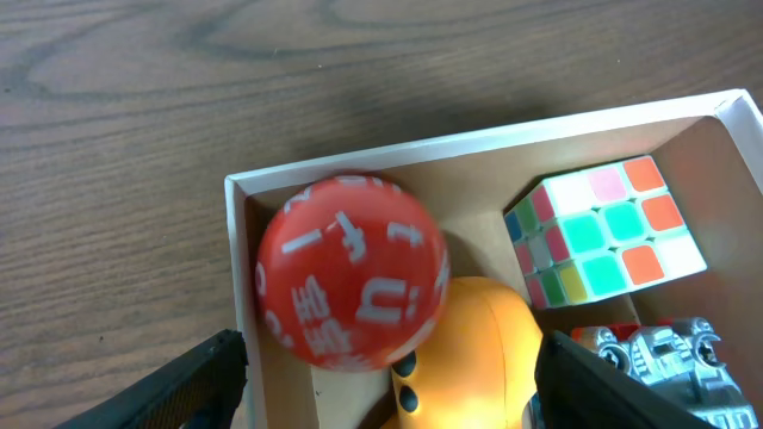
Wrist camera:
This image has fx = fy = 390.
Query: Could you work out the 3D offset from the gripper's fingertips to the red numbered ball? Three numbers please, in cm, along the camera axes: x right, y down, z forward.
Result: -0.8, -1.9, 0.8
